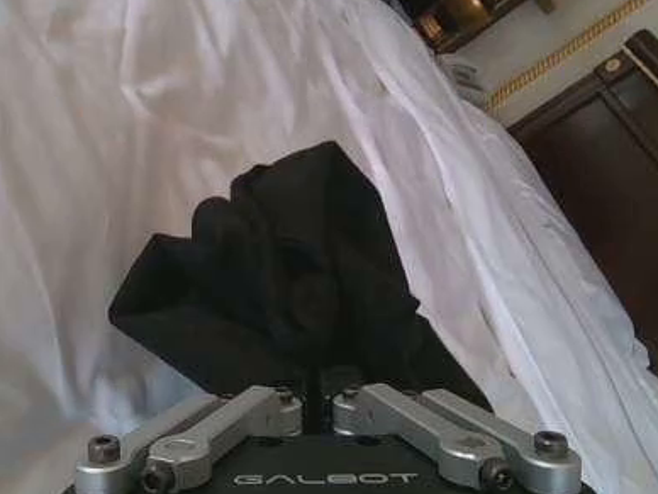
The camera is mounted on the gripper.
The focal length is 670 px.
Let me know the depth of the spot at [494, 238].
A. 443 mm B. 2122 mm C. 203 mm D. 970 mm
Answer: D
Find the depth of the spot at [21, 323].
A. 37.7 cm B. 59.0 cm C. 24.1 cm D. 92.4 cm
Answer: C
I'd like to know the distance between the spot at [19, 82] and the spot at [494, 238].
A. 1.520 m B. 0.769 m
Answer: B
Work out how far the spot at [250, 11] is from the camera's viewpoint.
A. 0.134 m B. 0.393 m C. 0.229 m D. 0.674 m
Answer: D
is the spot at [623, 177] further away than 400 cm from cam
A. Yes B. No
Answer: B
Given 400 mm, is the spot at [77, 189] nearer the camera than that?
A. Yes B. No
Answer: A
